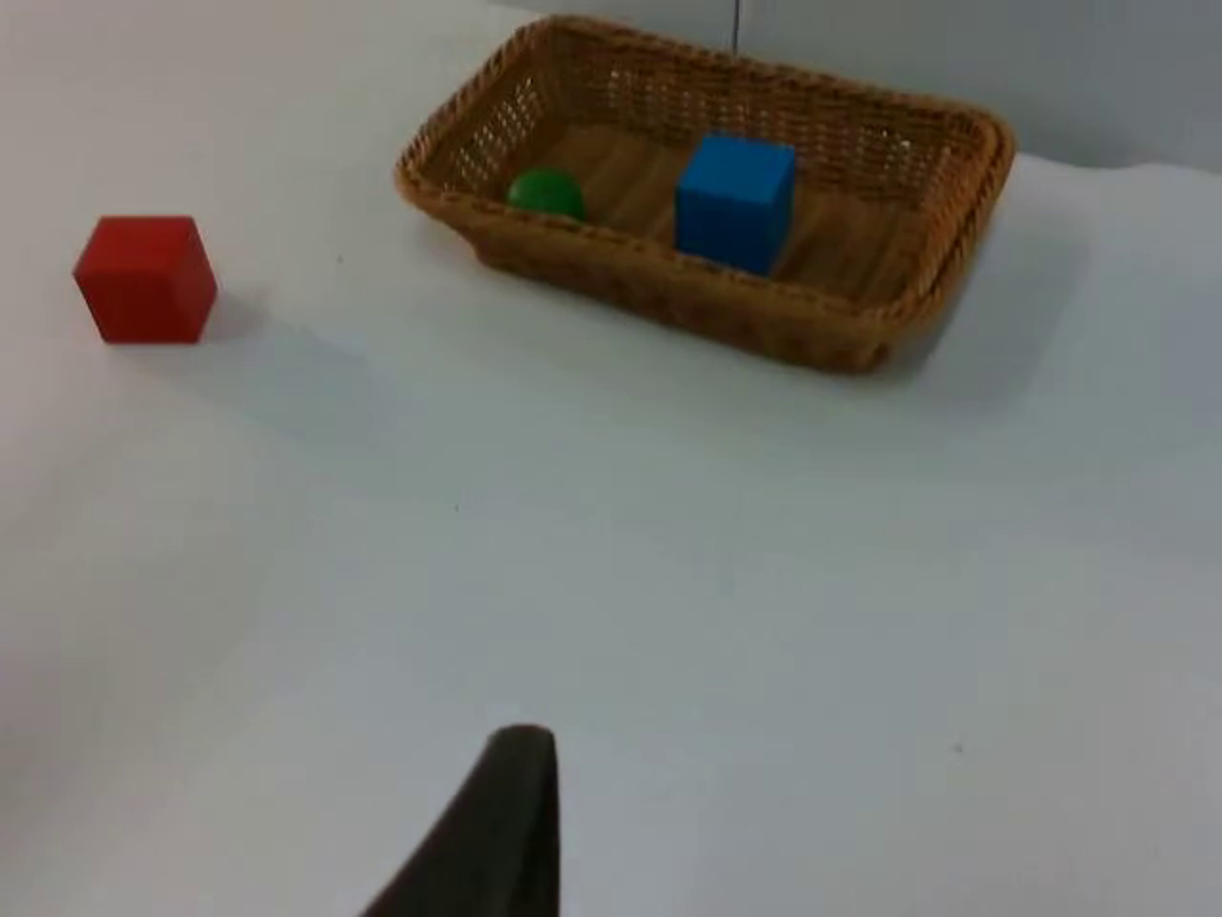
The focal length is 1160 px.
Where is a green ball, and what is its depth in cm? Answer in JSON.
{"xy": [541, 190], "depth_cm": 60.7}
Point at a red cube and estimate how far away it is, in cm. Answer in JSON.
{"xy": [146, 281], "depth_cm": 57.9}
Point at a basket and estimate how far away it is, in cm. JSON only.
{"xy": [596, 100], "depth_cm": 70.8}
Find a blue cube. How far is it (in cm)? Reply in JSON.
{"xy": [736, 186], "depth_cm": 57.8}
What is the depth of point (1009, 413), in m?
0.56
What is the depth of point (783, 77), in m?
0.65
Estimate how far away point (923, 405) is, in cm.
56.6
